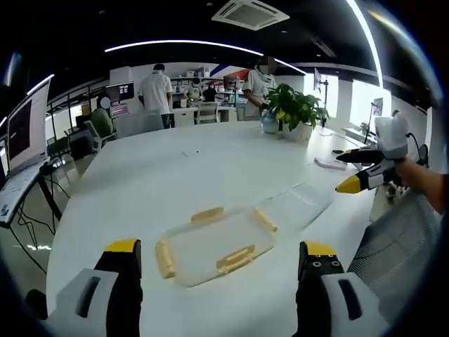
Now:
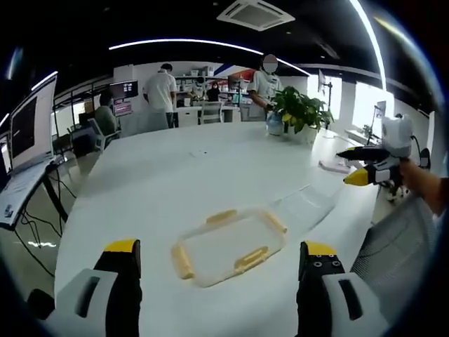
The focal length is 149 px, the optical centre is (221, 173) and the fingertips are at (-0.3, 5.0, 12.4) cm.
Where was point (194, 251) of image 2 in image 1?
[177, 249]
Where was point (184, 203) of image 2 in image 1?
[172, 201]
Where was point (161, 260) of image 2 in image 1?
[144, 258]
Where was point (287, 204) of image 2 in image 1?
[278, 202]
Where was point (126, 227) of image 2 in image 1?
[120, 225]
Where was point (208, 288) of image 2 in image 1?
[191, 288]
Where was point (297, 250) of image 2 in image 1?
[296, 250]
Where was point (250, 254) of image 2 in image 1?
[233, 254]
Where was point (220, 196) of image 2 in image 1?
[209, 194]
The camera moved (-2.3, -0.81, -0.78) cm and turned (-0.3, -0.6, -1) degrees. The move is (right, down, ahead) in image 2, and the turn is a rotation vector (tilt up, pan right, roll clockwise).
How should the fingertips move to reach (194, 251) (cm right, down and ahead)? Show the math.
Match in image 1: (177, 249)
Lens distortion: too large to triangulate
Depth by eye ~ 22.0 cm
Right of the camera ~ -4.5 cm
Down from the camera ~ 12.9 cm
Offset = (right, down, depth) - fingertips = (-4.5, 12.9, 22.0) - (-0.3, 5.0, 12.4) = (-4.2, 7.9, 9.6) cm
Would closing now pinch that exact spot? no
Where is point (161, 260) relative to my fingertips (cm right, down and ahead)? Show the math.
Match in image 1: (144, 258)
Lens distortion: too large to triangulate
Depth by eye ~ 19.7 cm
Right of the camera ~ -9.9 cm
Down from the camera ~ 14.1 cm
Offset = (right, down, depth) - fingertips = (-9.9, 14.1, 19.7) - (-0.3, 5.0, 12.4) = (-9.6, 9.1, 7.3) cm
Would closing now pinch that exact spot? no
